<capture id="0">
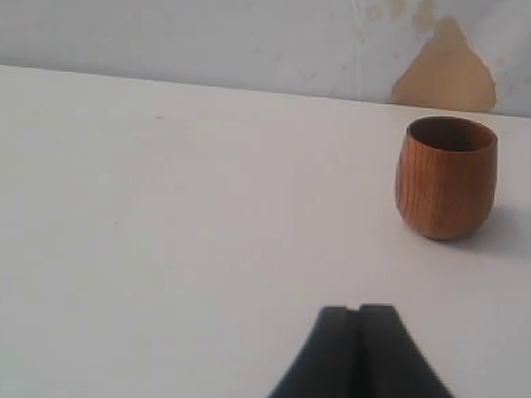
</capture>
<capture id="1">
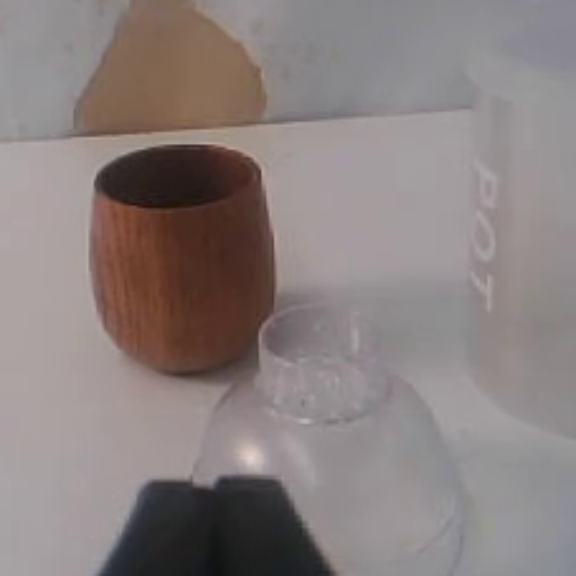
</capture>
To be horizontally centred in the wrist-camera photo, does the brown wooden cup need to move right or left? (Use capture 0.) left
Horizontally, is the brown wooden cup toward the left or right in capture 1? left
